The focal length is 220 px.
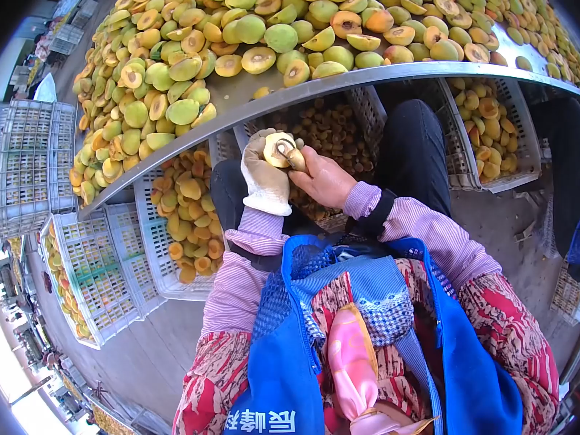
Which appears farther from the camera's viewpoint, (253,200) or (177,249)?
(177,249)

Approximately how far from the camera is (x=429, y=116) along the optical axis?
27.2 cm

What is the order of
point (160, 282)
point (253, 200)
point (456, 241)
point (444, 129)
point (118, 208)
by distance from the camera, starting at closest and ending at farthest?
point (456, 241) < point (253, 200) < point (444, 129) < point (160, 282) < point (118, 208)

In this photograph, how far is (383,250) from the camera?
302 millimetres

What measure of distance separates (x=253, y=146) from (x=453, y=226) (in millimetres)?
304

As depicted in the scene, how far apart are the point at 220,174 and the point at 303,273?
0.677 ft

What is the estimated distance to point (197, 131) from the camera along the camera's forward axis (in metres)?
0.354

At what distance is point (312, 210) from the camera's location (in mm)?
750

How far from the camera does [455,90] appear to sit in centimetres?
41.7

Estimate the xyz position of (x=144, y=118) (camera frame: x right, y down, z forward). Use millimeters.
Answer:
(-323, -223, 382)

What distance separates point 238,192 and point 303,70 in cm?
22.8

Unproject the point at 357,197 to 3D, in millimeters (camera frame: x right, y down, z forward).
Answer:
(86, -26, 274)

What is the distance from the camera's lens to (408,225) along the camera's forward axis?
0.812 feet

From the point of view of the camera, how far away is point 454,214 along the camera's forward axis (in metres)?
0.683

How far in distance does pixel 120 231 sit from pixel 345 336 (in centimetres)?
93.7

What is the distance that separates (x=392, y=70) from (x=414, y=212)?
0.772 ft

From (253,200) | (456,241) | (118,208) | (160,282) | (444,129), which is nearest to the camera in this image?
(456,241)

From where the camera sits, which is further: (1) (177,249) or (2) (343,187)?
(1) (177,249)

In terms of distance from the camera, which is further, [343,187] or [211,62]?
[211,62]

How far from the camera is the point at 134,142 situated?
0.396 meters

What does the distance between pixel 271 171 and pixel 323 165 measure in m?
0.076

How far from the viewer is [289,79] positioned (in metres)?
0.331

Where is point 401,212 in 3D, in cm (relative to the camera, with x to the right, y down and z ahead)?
(13.9, -0.7, 25.5)
